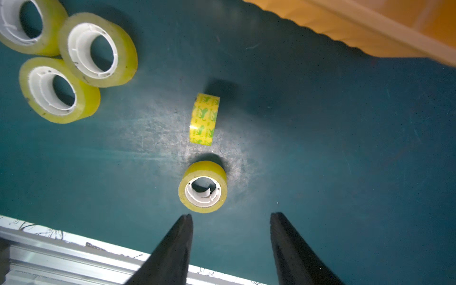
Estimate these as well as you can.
left/right shift for the flat-lying roll at (203, 190) - 2.7 centimetres to the left
the green-patterned roll at (204, 118) lateral position vs fingertips - 1.9 centimetres to the left
forward reach from the fingertips to the flat-lying roll at (203, 190) - 7.3 centimetres
